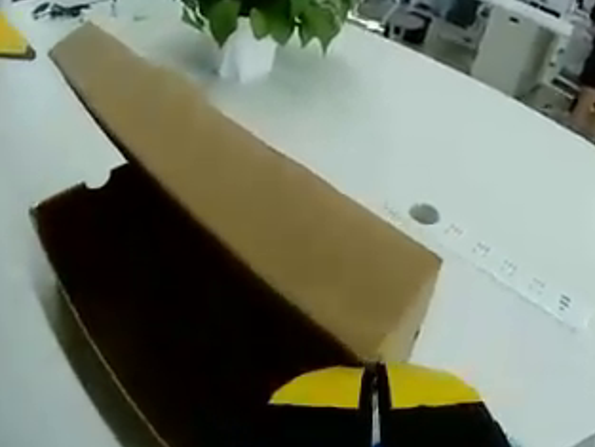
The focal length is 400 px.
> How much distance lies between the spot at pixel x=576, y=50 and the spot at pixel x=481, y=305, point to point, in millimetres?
About 2784 mm.
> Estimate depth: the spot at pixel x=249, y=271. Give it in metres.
It's roughly 0.13 m from the lens.
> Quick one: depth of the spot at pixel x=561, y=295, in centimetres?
40 cm.
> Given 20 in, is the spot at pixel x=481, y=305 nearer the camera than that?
Yep.
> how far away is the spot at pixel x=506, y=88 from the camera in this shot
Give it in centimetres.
Its depth is about 267 cm.
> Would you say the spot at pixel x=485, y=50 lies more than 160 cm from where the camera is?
Yep.
